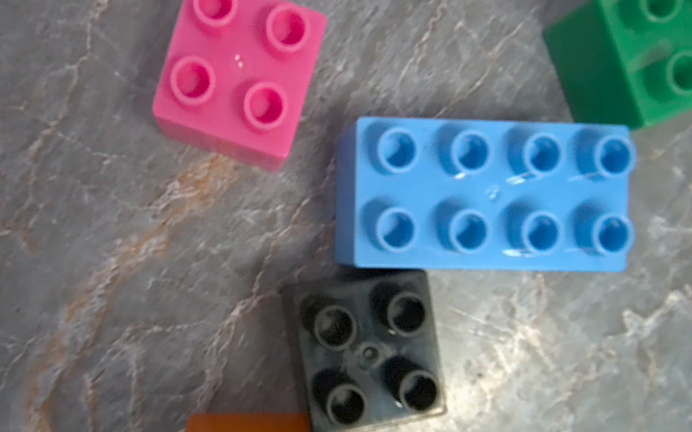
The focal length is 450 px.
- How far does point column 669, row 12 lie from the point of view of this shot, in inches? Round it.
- 5 inches
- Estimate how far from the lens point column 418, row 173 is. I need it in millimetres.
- 111 millimetres
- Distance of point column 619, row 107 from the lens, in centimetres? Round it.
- 13 centimetres
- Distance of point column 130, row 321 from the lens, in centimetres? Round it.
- 11 centimetres
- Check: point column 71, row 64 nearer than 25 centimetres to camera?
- yep
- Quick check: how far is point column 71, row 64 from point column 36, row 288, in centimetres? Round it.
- 6 centimetres
